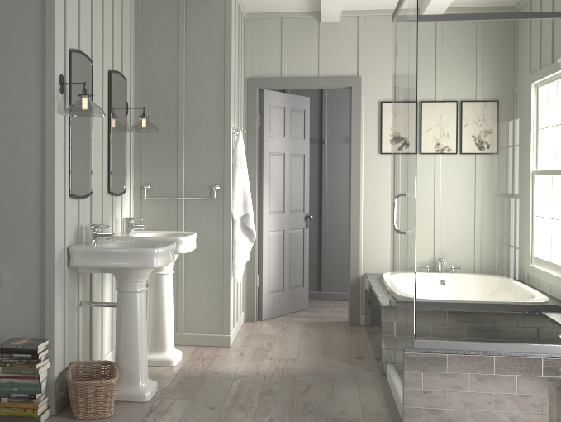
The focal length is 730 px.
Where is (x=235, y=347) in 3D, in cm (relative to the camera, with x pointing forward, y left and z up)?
(560, 34, -104)

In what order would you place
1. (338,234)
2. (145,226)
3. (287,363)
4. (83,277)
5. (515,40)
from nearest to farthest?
(515,40)
(83,277)
(287,363)
(145,226)
(338,234)

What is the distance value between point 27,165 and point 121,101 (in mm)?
1412

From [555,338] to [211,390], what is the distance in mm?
1963

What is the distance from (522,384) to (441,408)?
15.6 inches

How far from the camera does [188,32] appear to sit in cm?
555

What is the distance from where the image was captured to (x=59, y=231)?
3947 millimetres

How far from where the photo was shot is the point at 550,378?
3638 millimetres

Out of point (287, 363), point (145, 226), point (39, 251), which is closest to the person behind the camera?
point (39, 251)

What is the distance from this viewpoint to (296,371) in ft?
16.3

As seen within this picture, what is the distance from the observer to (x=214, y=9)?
5.53 meters

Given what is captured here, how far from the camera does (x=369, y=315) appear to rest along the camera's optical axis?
6.02 metres

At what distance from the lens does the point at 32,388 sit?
12.2ft

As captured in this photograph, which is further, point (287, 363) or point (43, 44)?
point (287, 363)

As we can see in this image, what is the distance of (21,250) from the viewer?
3.88 m

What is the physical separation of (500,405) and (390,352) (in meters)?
1.27

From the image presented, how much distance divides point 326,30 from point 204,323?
2802 mm

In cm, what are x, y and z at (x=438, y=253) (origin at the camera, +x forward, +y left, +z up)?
(368, -77, -21)

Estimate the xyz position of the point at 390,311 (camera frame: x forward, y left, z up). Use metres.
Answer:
(4.89, -0.71, -0.66)

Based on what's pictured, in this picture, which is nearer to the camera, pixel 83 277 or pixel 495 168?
pixel 495 168

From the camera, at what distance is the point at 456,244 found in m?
3.67

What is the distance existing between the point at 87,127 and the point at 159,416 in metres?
1.75

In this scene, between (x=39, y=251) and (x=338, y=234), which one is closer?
(x=39, y=251)
